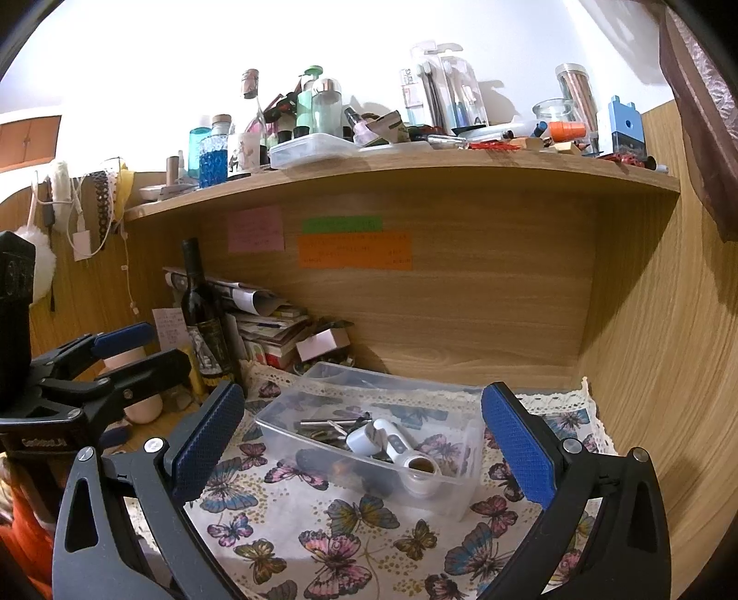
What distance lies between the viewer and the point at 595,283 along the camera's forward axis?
339 millimetres

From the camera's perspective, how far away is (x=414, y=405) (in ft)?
1.39

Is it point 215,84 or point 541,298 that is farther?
point 215,84

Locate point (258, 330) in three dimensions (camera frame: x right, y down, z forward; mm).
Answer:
(-168, 39, 440)

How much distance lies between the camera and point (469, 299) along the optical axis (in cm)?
43.9

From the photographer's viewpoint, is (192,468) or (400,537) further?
(400,537)

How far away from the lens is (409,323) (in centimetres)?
48.5

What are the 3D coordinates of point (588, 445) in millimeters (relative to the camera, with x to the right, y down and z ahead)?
(316, 193, 266)

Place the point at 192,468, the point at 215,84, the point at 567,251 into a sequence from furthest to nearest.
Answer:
the point at 215,84 → the point at 567,251 → the point at 192,468

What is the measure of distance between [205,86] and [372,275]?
63.3 centimetres

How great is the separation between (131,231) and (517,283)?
26.36 inches

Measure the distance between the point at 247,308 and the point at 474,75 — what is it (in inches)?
20.20

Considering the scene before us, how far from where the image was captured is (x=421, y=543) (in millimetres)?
205

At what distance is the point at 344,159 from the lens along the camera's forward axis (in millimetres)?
222

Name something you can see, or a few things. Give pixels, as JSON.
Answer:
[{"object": "wooden side wall", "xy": [655, 346]}]

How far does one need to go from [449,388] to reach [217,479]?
1.149 ft

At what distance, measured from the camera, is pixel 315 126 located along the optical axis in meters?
0.32

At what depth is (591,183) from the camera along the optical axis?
197 mm
